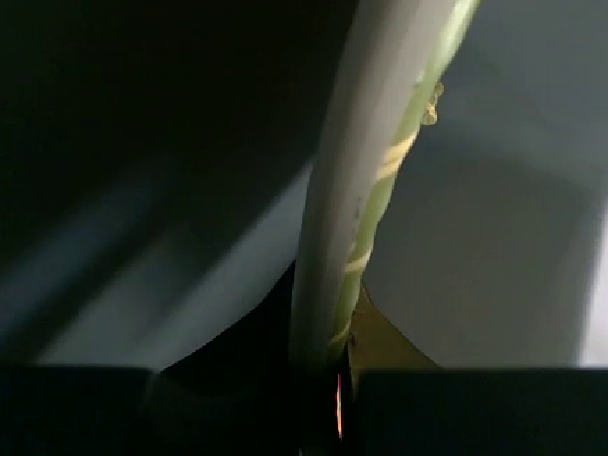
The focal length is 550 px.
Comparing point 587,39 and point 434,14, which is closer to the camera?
point 434,14

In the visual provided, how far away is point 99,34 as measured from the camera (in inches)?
4.37

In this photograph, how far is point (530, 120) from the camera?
30.4cm

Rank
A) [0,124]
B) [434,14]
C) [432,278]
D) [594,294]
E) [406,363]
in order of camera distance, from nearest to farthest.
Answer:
[434,14] → [406,363] → [0,124] → [432,278] → [594,294]

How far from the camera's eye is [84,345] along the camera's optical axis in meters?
0.157

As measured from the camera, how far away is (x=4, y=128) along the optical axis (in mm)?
105

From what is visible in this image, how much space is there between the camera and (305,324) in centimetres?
8.9

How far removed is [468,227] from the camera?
0.284 metres

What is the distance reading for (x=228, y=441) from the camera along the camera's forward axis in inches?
2.05

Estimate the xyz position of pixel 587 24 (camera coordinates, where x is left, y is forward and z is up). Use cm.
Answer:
(-14.6, 26.5, 10.5)

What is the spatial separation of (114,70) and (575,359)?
0.755 ft

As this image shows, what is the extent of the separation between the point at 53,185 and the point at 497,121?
0.260m

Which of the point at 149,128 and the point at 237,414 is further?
the point at 149,128

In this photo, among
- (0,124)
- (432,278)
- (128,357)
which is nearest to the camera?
(0,124)

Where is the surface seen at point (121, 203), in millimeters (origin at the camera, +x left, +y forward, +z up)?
(46, 141, 6)

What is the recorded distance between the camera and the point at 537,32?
27.6cm

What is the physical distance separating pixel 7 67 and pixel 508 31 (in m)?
0.255

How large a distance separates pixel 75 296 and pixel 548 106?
0.861 ft

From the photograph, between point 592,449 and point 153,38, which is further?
point 153,38

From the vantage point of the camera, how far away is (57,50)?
0.105 metres

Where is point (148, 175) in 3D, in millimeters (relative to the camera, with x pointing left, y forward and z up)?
(40, 145, 14)

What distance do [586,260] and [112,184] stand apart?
0.252m
